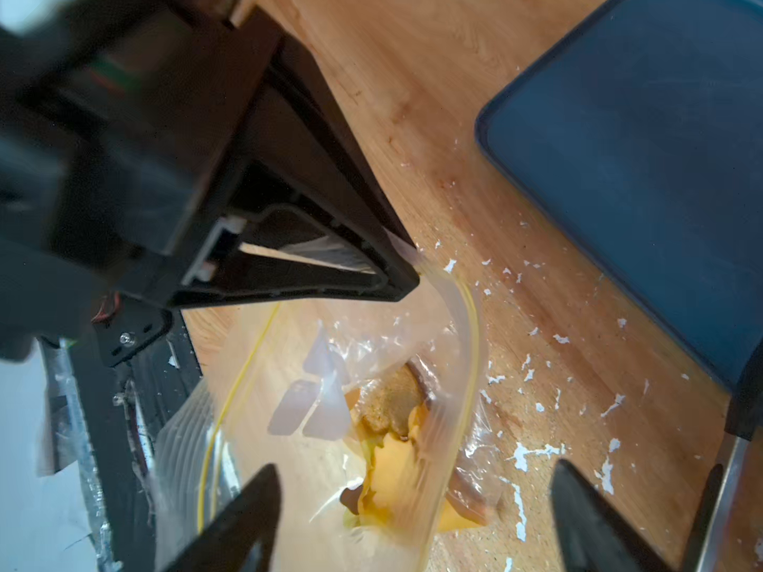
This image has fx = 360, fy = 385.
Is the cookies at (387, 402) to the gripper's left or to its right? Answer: left
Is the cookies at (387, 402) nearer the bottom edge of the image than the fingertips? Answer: no
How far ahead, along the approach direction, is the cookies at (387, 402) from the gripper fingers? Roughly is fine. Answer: 6 inches
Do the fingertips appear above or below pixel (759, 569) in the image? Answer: above
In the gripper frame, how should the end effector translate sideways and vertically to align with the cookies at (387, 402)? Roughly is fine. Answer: left: 1 inch, down: 4 inches
